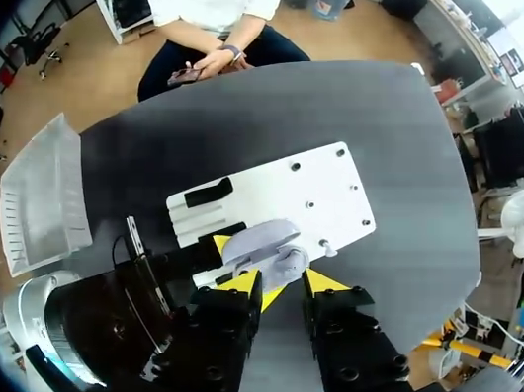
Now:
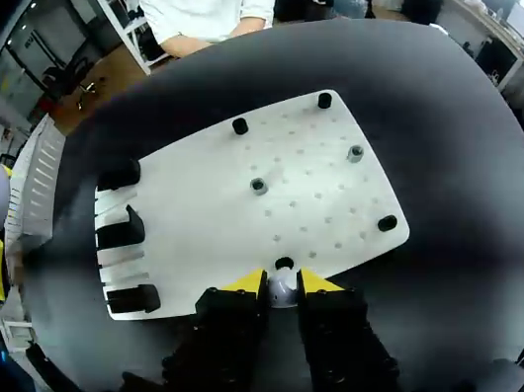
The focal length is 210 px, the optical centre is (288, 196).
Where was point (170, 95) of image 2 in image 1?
[224, 122]
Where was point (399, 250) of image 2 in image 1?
[370, 235]
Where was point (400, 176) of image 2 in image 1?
[373, 198]
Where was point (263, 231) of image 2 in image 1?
[311, 228]
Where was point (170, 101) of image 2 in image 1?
[227, 128]
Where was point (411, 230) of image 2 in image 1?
[376, 226]
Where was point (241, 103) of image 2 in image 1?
[289, 145]
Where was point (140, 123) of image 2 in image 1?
[200, 145]
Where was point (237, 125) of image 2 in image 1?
[296, 168]
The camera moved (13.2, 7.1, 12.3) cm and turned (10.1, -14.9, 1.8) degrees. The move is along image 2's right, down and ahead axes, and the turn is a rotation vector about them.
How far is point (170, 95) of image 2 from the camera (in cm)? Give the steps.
Same point in image 1: (224, 122)
Lens distortion: too large to triangulate
Depth by eye ≈ 21.4 cm
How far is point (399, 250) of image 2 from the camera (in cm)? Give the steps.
Same point in image 1: (370, 235)
Lens distortion: too large to triangulate
Depth by eye ≈ 14.6 cm
